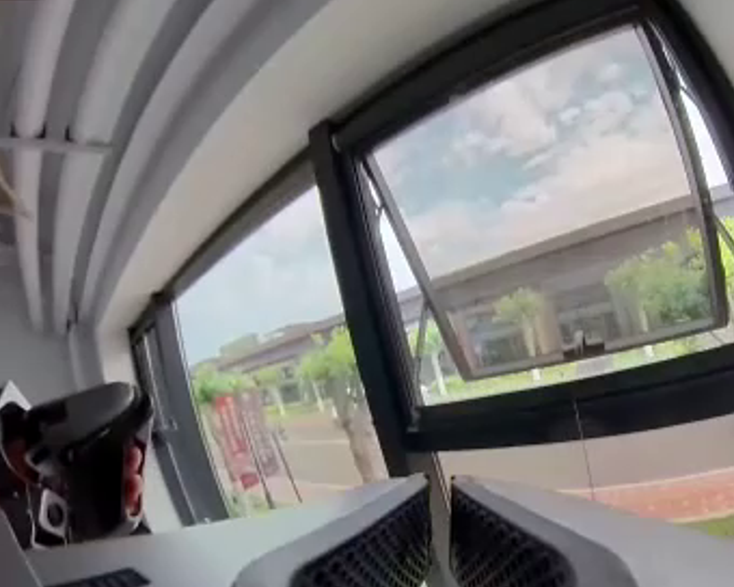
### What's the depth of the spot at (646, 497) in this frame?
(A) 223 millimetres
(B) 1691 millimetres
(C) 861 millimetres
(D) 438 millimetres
(D)

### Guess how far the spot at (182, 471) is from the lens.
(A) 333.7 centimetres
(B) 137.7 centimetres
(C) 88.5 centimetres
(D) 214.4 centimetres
(D)

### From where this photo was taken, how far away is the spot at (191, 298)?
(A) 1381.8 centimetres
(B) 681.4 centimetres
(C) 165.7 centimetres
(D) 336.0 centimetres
(C)

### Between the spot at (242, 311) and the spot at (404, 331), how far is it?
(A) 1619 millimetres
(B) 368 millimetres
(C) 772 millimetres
(C)

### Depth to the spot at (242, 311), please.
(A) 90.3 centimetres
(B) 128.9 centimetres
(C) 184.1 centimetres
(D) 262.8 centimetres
(B)

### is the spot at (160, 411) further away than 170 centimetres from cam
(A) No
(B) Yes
(B)

